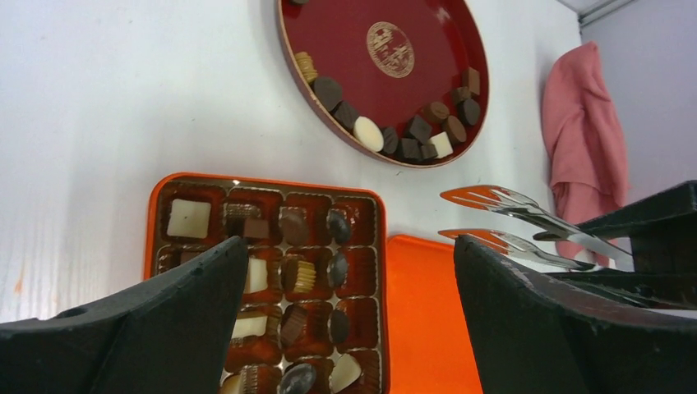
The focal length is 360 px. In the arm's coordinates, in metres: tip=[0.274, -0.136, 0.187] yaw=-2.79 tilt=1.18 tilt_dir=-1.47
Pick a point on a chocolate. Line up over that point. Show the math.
Chocolate: pixel (327, 89)
Spot straight below the gripper: (241, 261)
Gap right in the picture ≈ 0.064 m
Gap up in the picture ≈ 0.164 m
Picture right, in the arm's axes = (cos(yaw), sin(yaw)) = (cos(-2.79), sin(-2.79)) = (-0.939, -0.344)
Picture up, in the arm's axes = (-sin(yaw), cos(yaw)) = (0.344, -0.939)
Move = gap right · picture right + gap up · picture up = 0.064 · (-0.939, -0.344) + 0.164 · (0.344, -0.939) = (-0.004, -0.176) m
Goal = tip + move = (0.274, -0.136) + (-0.004, -0.176) = (0.270, -0.312) m
Distance to move = √((-0.004)² + (-0.176)²) = 0.176 m
Lined up to begin with (within 0.02 m)? 0.176 ≥ 0.02, so no
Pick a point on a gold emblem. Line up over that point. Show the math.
Gold emblem: pixel (390, 49)
Spot straight below the gripper: (241, 261)
Gap right in the picture ≈ 0.155 m
Gap up in the picture ≈ 0.252 m
Picture right, in the arm's axes = (cos(yaw), sin(yaw)) = (cos(-2.79), sin(-2.79)) = (-0.939, -0.344)
Picture up, in the arm's axes = (-sin(yaw), cos(yaw)) = (0.344, -0.939)
Move = gap right · picture right + gap up · picture up = 0.155 · (-0.939, -0.344) + 0.252 · (0.344, -0.939) = (-0.059, -0.290) m
Goal = tip + move = (0.274, -0.136) + (-0.059, -0.290) = (0.215, -0.426) m
Distance to move = √((-0.059)² + (-0.290)²) = 0.296 m
Lined up to begin with (within 0.02 m)? 0.296 ≥ 0.02, so no
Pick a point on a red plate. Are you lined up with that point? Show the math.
Red plate: pixel (327, 26)
Spot straight below the gripper: (241, 261)
Gap right in the picture ≈ 0.069 m
Gap up in the picture ≈ 0.246 m
Picture right, in the arm's axes = (cos(yaw), sin(yaw)) = (cos(-2.79), sin(-2.79)) = (-0.939, -0.344)
Picture up, in the arm's axes = (-sin(yaw), cos(yaw)) = (0.344, -0.939)
Move = gap right · picture right + gap up · picture up = 0.069 · (-0.939, -0.344) + 0.246 · (0.344, -0.939) = (0.020, -0.255) m
Goal = tip + move = (0.274, -0.136) + (0.020, -0.255) = (0.294, -0.391) m
Distance to move = √(0.020² + (-0.255)²) = 0.256 m
Lined up (within 0.02 m)? 0.256 ≥ 0.02, so no
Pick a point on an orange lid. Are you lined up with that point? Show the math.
Orange lid: pixel (431, 356)
Spot straight below the gripper: (241, 261)
Gap right in the picture ≈ 0.211 m
Gap up in the picture ≈ -0.099 m
Picture right, in the arm's axes = (cos(yaw), sin(yaw)) = (cos(-2.79), sin(-2.79)) = (-0.939, -0.344)
Picture up, in the arm's axes = (-sin(yaw), cos(yaw)) = (0.344, -0.939)
Move = gap right · picture right + gap up · picture up = 0.211 · (-0.939, -0.344) + (-0.099) · (0.344, -0.939) = (-0.232, 0.020) m
Goal = tip + move = (0.274, -0.136) + (-0.232, 0.020) = (0.042, -0.116) m
Distance to move = √((-0.232)² + 0.020²) = 0.233 m
Lined up (within 0.02 m)? 0.233 ≥ 0.02, so no
